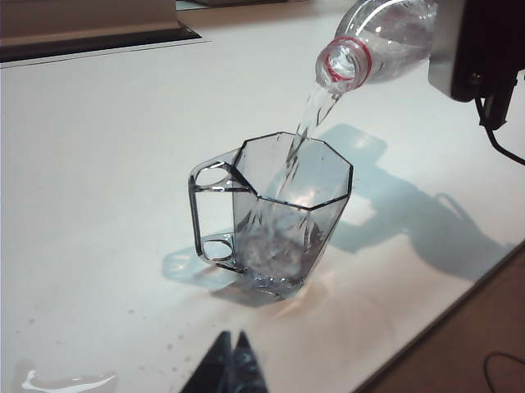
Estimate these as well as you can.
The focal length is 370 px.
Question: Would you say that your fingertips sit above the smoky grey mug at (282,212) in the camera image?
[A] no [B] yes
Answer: [A]

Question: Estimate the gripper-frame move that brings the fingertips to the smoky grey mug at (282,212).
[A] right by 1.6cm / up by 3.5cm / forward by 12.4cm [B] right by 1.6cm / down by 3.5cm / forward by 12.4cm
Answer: [B]

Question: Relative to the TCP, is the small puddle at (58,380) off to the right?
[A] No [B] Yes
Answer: [A]

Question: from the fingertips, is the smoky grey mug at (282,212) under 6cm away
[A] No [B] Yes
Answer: [A]

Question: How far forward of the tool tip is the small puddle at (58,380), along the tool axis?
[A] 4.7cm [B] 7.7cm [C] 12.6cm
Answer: [B]

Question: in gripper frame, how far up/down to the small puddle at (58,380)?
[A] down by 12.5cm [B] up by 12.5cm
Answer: [A]

